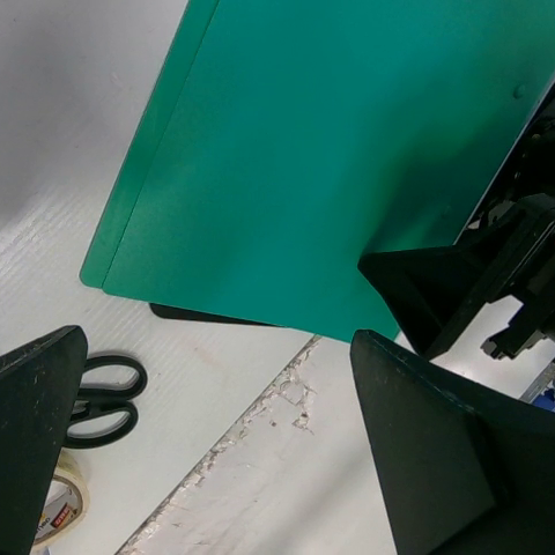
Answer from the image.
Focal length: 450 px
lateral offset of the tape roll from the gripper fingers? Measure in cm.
left by 9.1
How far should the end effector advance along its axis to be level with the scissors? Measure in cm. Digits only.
2.2
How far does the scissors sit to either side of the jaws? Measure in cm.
left by 6.5
